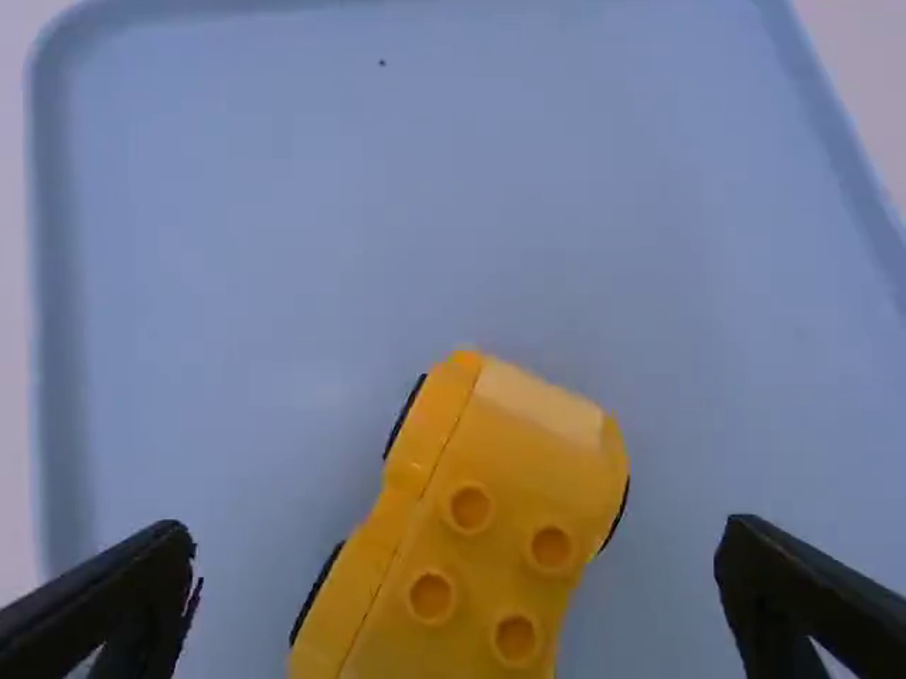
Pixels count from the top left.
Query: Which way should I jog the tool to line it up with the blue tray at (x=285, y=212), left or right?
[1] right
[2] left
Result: 2
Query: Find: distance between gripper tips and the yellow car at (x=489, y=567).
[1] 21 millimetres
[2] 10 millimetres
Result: 1
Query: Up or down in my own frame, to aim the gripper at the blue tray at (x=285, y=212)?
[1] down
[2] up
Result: 2
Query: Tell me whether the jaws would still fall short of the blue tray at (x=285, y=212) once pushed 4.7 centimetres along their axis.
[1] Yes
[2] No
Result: 1
